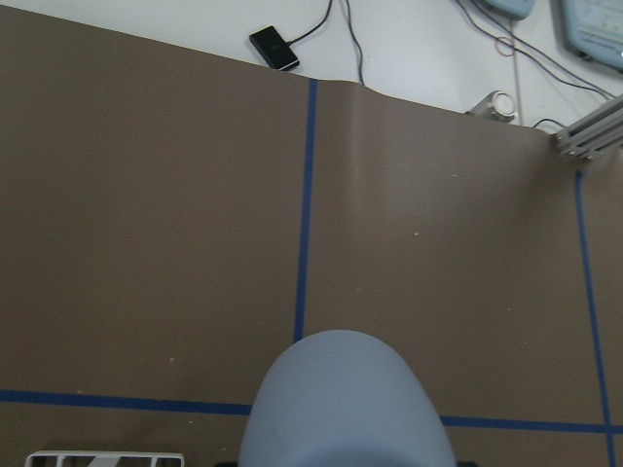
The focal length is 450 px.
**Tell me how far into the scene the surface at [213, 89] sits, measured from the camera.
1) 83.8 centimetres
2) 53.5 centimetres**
2)

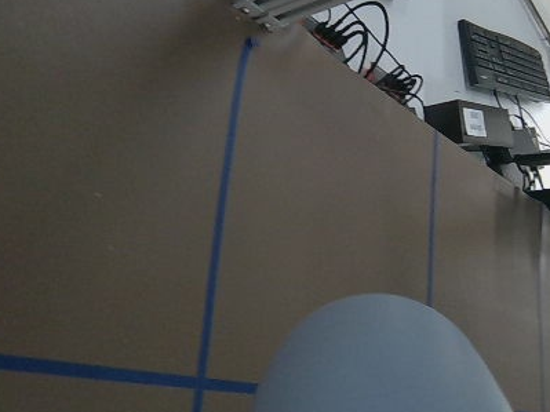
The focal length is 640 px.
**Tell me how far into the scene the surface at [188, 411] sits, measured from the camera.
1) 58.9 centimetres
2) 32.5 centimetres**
1)

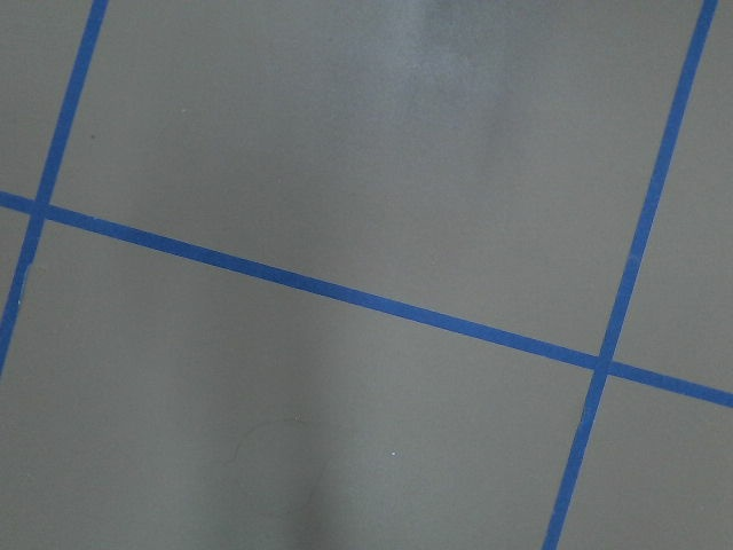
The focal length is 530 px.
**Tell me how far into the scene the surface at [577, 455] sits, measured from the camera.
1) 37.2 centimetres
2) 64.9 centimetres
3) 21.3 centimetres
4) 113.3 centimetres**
1)

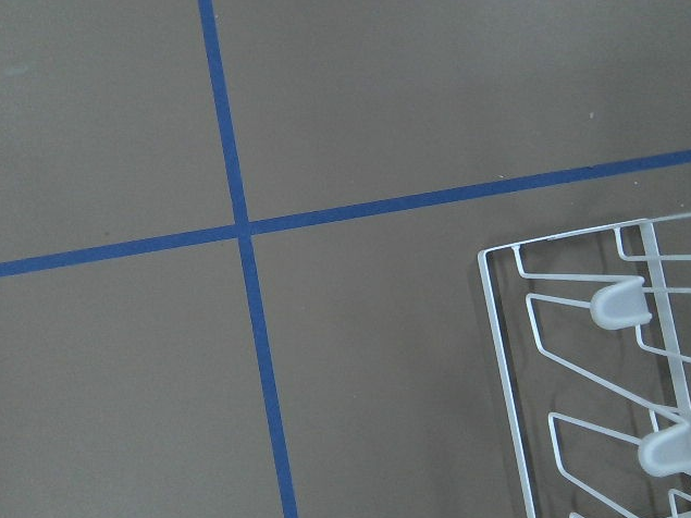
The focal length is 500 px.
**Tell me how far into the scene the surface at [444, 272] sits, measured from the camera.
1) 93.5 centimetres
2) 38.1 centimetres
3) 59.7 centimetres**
2)

